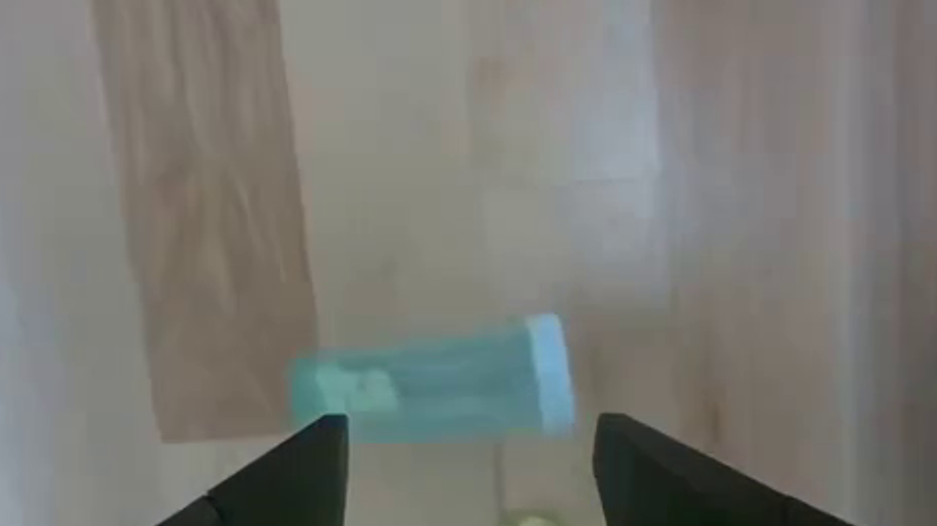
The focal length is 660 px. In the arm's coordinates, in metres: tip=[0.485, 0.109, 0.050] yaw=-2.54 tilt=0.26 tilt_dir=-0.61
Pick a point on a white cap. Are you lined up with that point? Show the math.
White cap: at (551, 373)
Spot straight below the gripper: (478, 373)
Offset right in the picture ≈ 0.018 m
Offset up in the picture ≈ 0.000 m
Picture right, in the arm's axes = (cos(yaw), sin(yaw)) = (cos(-2.54), sin(-2.54)) = (-0.824, -0.566)
Picture up, in the arm's axes = (-sin(yaw), cos(yaw)) = (0.566, -0.824)
Move = offset right × picture right + offset up × picture up = 0.018 × (-0.824, -0.566) + 0.000 × (0.566, -0.824) = (-0.015, -0.010) m
Goal = tip + move = (0.485, 0.109) + (-0.015, -0.010) = (0.470, 0.099) m
Distance to move = √((-0.015)² + (-0.010)²) = 0.018 m
Lined up (within 0.02 m)? 0.018 < 0.02, so yes
